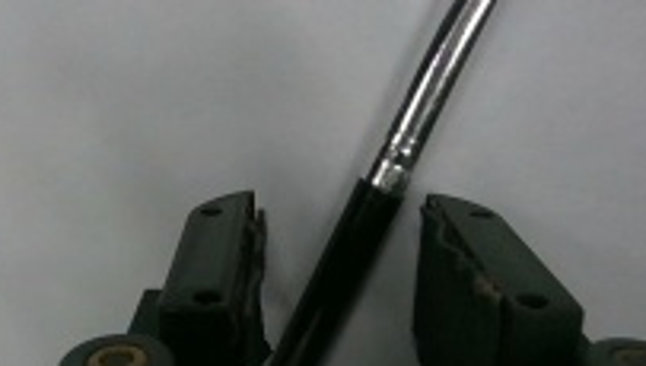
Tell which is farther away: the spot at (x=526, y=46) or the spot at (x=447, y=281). spot at (x=526, y=46)
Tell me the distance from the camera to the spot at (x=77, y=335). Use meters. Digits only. 0.120
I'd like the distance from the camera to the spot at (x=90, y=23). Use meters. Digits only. 0.112
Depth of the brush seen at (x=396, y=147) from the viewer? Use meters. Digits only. 0.108
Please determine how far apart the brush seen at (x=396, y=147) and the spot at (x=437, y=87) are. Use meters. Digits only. 0.011
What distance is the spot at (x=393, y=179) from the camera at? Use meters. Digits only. 0.108
